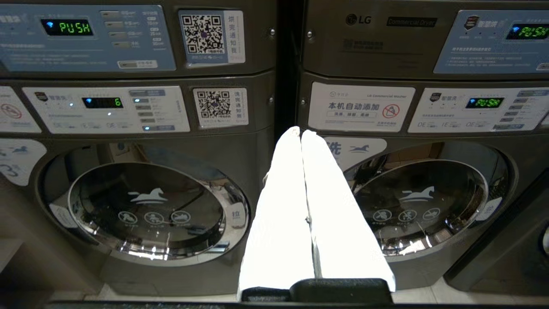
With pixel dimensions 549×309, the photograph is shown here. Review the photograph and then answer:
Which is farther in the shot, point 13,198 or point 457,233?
point 457,233

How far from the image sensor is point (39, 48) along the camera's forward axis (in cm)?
44.9

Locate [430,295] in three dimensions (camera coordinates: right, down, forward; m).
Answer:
(0.658, 0.583, 1.186)

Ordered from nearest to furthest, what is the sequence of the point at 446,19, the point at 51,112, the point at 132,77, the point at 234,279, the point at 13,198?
the point at 446,19 < the point at 132,77 < the point at 51,112 < the point at 13,198 < the point at 234,279

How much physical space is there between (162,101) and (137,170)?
23.2 cm

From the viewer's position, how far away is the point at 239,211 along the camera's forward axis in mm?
784

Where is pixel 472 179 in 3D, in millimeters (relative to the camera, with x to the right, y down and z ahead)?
(512, 57, 727)

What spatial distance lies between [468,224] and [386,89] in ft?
1.98

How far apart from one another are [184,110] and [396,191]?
1.858 ft

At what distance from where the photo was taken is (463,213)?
0.83 metres

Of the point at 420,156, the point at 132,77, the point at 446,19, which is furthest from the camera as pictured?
the point at 420,156

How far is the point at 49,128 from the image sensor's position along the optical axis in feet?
1.83

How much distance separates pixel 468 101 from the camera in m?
0.54

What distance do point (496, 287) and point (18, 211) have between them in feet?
5.52

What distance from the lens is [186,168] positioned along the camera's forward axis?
2.176 feet

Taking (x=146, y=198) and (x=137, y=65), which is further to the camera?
(x=146, y=198)

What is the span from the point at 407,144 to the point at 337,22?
315 millimetres

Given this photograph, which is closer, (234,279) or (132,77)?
(132,77)

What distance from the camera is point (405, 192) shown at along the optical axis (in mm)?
756

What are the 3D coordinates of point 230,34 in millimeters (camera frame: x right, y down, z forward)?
(-71, -198, 453)

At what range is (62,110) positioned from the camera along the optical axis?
0.53 meters

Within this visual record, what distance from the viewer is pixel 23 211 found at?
76.6 centimetres

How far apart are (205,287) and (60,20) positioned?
0.98 metres
